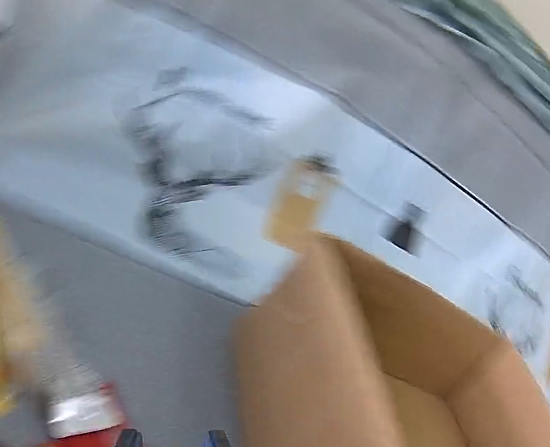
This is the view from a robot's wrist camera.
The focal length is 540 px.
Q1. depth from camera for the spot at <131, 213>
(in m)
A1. About 0.541 meters from the camera.

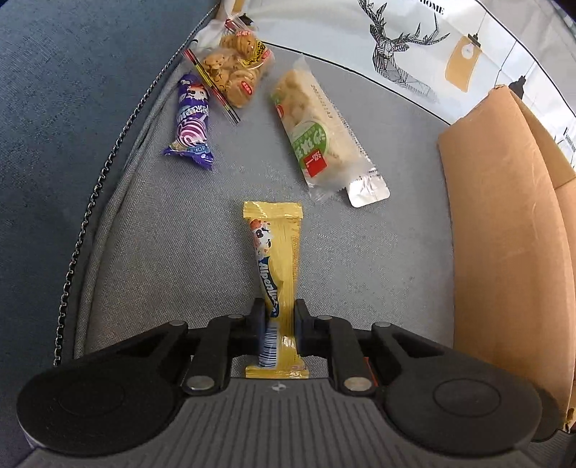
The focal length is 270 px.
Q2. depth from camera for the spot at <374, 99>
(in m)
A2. About 0.283 meters from the camera.

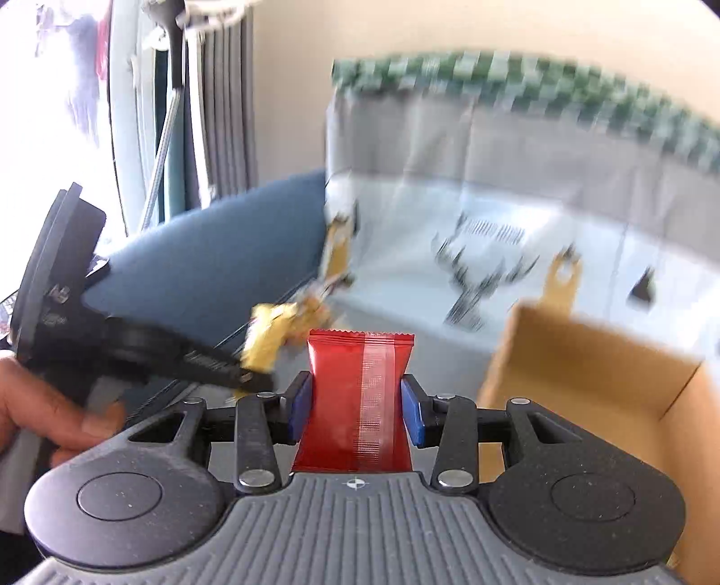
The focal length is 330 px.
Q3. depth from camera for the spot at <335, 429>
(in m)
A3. About 0.118 meters from the camera.

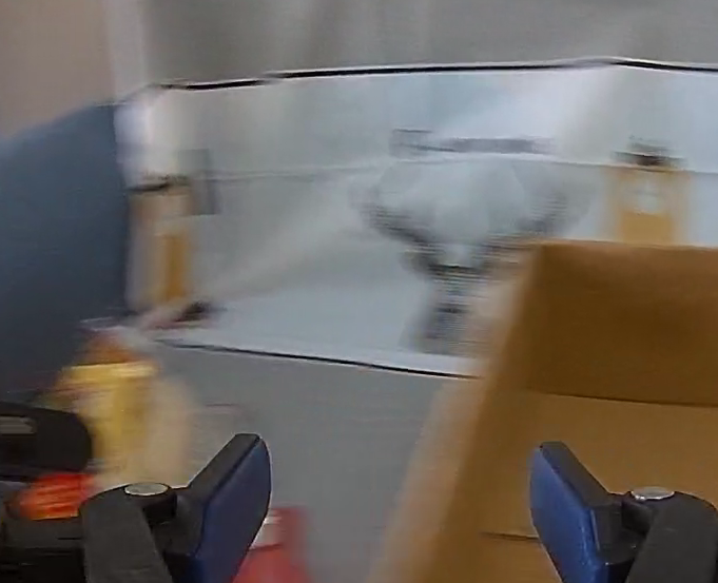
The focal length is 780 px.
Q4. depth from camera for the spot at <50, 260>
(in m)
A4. About 0.629 meters from the camera.

